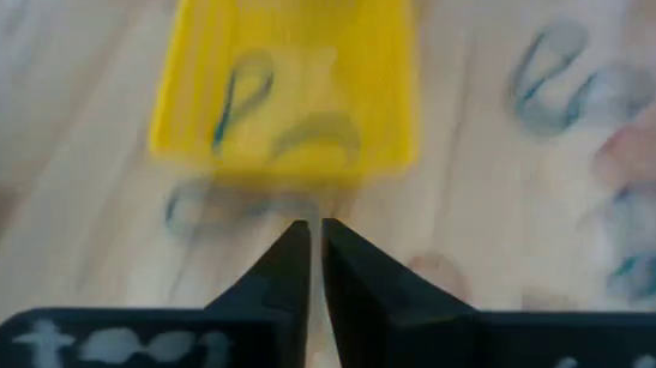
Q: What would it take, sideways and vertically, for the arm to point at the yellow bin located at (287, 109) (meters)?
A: left by 0.008 m; up by 0.010 m
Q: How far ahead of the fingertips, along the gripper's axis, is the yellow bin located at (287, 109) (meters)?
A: about 0.132 m
